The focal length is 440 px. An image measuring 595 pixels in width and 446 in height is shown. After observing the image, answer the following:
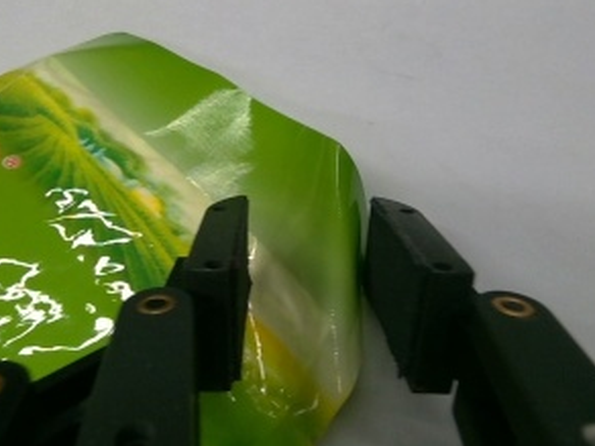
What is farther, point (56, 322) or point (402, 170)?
point (402, 170)

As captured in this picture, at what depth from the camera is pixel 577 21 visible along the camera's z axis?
15.0 cm

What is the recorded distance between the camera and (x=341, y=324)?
0.282 feet

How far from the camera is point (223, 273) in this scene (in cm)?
6.9

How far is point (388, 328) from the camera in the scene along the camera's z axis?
84mm

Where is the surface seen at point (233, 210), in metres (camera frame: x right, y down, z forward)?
(-0.013, -0.002, 0.087)

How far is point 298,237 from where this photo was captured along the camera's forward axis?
0.093 meters

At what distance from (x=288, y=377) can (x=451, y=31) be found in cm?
13.1

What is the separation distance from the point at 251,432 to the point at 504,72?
0.129 m

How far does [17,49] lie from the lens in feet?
0.581

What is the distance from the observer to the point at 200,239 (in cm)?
7.8

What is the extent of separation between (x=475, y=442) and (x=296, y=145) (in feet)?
0.221

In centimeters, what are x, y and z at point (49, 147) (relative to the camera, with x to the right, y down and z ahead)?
(-6.0, -1.8, 10.3)

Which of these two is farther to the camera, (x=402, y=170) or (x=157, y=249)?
(x=402, y=170)

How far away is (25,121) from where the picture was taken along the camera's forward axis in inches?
4.28

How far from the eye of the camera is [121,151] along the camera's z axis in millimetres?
104

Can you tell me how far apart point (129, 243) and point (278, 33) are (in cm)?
10.7

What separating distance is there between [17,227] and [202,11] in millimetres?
121

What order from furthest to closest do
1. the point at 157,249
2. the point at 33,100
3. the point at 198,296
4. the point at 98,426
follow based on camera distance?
the point at 33,100 → the point at 157,249 → the point at 198,296 → the point at 98,426

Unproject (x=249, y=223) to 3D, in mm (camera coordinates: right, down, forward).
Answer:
(-10, 0, 95)

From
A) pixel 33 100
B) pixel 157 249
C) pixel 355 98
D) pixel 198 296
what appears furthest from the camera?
pixel 355 98

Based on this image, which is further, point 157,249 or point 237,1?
point 237,1

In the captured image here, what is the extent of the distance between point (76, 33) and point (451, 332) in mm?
184
